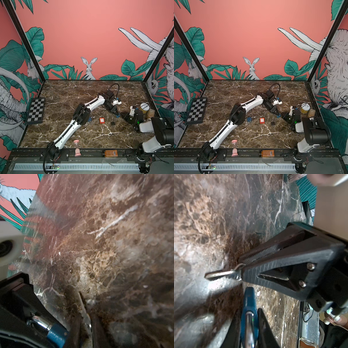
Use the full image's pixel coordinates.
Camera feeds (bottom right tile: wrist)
- Give the fingertip-relative position of the key at (220, 274), gripper frame. Reply in plain English.
- To get to the key at (220, 274): 2.5 centimeters to the left, 3.3 centimeters up and 1.5 centimeters forward.
